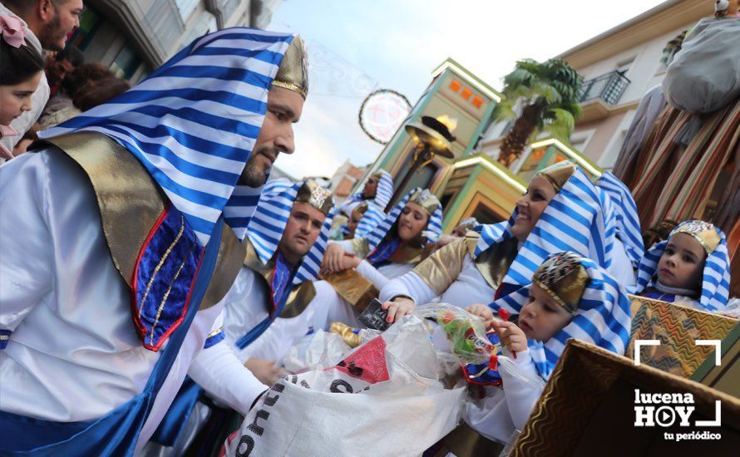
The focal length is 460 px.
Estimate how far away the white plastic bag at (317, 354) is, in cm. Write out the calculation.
Edges: (290, 373), (338, 335)
Physical size ≈ 30.9 cm
Size in pixels = sqrt((338 - 290)^2 + (373 - 335)^2) = 61 px
Distance from the camera = focal length * physical size / size in pixels = 460 * 30.9 / 61 = 233.0 cm
